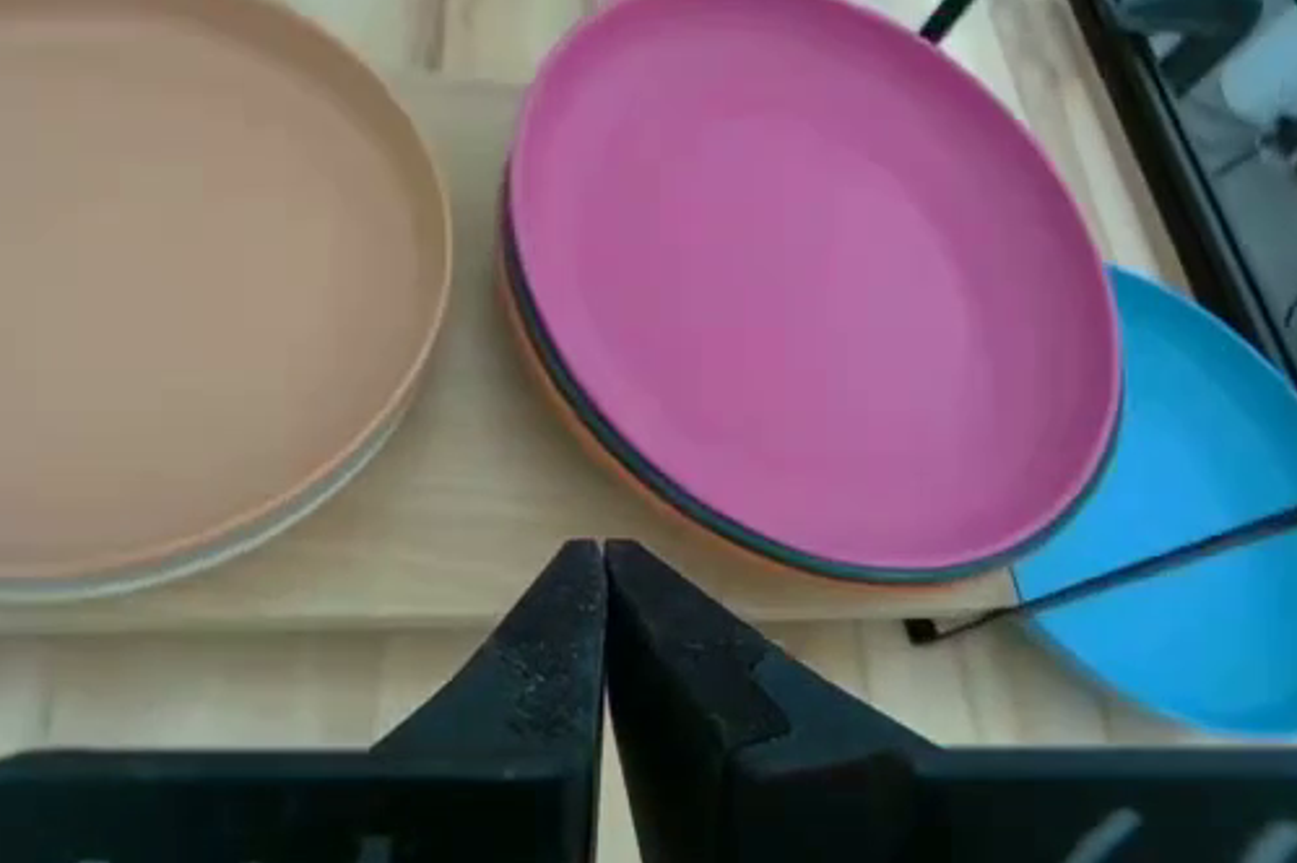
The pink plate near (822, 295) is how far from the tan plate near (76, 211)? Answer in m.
0.224

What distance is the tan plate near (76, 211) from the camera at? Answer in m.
0.241

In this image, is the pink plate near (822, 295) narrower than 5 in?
No.

